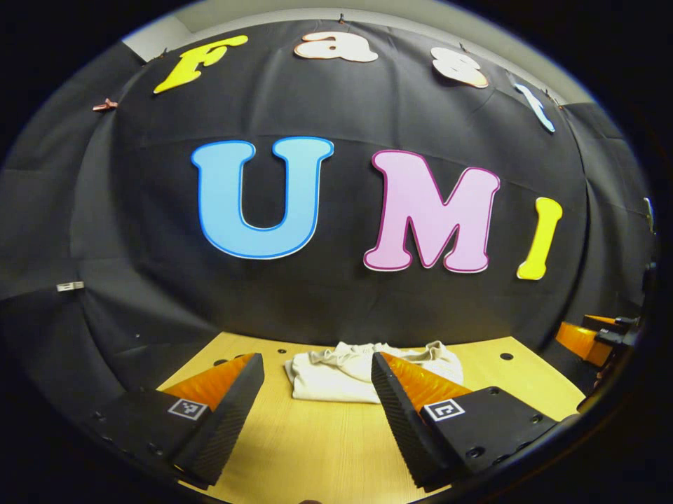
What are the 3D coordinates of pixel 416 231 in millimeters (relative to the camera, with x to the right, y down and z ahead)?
(181, -53, 482)

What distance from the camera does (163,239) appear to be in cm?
48.3

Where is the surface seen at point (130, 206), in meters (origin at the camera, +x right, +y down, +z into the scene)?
(-0.609, -0.164, 0.446)

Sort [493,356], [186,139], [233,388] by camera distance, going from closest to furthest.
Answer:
1. [233,388]
2. [186,139]
3. [493,356]

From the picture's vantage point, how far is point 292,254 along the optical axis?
1.640 feet

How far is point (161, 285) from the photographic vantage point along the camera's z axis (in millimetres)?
536

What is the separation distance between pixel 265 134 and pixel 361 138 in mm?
217

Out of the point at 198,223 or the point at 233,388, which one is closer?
the point at 233,388

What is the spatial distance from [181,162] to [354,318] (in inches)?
25.85

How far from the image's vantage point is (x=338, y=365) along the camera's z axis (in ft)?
1.563

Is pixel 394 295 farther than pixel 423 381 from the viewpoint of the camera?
Yes

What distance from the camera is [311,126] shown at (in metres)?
0.432

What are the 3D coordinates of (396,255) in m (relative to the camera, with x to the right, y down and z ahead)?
(0.137, 0.009, 0.498)

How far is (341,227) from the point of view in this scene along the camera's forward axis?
485 millimetres

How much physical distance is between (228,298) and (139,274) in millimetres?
338

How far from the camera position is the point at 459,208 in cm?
47.1

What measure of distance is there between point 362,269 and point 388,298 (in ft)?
0.380

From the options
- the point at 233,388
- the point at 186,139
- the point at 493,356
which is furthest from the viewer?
the point at 493,356

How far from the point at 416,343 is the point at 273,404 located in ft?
1.518

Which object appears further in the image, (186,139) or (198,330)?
(198,330)

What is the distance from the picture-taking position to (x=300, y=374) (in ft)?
1.459

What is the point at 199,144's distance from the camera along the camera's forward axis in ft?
1.369

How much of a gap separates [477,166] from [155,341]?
45.30 inches
